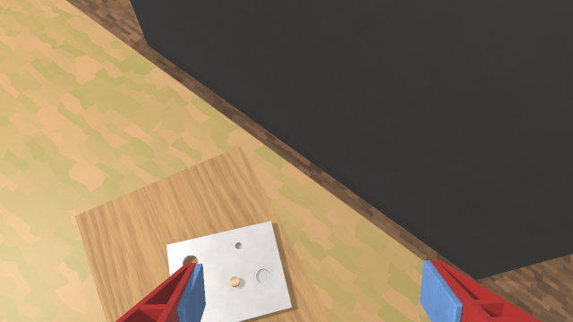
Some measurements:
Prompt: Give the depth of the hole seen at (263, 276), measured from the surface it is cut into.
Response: 0.004 m.

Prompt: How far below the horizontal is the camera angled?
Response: 64 deg.

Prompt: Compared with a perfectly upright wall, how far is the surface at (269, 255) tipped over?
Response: 90 deg.

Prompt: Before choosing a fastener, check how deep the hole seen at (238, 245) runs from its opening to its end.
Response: 0.007 m.

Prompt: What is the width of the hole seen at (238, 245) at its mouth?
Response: 0.009 m.

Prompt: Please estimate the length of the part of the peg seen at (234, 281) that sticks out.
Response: 0.009 m.

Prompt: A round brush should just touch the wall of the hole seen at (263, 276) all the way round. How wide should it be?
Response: 0.018 m.

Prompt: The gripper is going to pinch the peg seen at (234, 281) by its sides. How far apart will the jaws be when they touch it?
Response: 0.012 m.

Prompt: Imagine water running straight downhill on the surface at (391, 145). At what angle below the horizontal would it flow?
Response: 90 deg.

